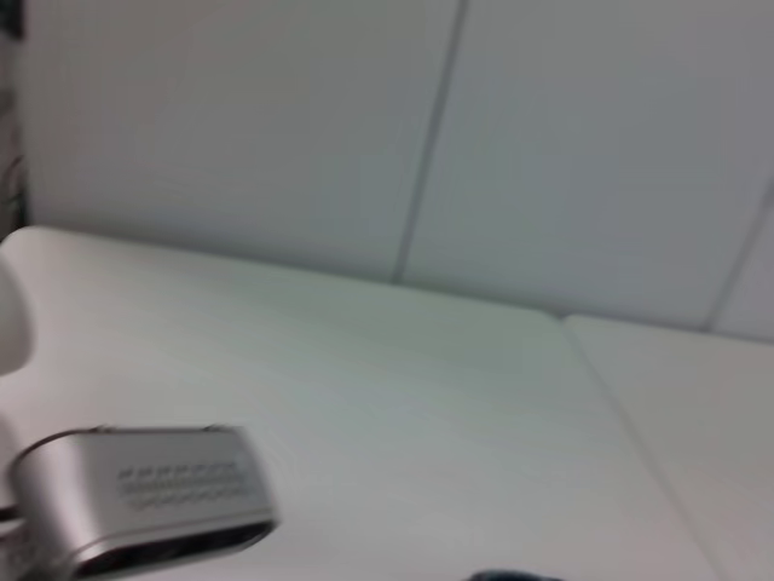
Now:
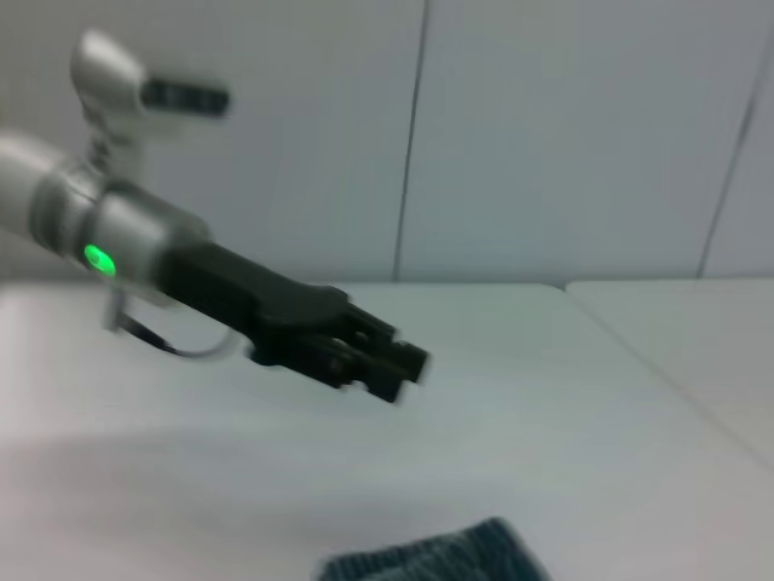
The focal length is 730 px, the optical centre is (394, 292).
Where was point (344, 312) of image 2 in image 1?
moved
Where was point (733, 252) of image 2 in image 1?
[746, 314]
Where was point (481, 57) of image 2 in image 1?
[515, 78]
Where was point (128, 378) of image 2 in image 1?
[104, 336]
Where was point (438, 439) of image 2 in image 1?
[377, 457]
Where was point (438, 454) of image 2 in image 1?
[372, 472]
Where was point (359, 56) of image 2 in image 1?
[391, 58]
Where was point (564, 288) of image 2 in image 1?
[562, 317]
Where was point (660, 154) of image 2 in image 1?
[685, 204]
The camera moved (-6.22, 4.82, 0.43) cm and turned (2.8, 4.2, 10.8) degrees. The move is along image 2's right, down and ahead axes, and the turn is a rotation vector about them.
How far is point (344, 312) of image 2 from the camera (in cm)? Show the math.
In image 1: it moved, so can't triangulate
Estimated depth ≈ 40.6 cm
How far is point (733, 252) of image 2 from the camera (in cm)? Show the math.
In image 1: (746, 314)
Lens distortion: small
Without the rotation = (746, 314) rotated by (-2.8, -4.2, -10.8) degrees = (684, 289)
Shift in x = 684 - 733 = -49 px
Pixels from centre = 684 - 394 = 290 px
Depth = (focal length · move right - pixels from centre · move ahead) / shift = (730 · (-6.22) - 290 · 0.43) / (-49) = (-4540.6 - 124.7) / (-49) = -4665.3 / (-49) = 95.2 cm
